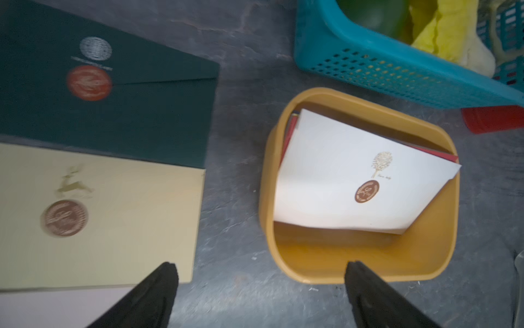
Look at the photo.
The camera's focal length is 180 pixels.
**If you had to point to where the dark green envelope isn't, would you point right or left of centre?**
right

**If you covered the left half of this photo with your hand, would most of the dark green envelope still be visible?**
no

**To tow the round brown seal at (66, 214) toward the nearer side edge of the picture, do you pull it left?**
yes

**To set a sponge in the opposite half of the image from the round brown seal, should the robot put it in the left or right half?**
right

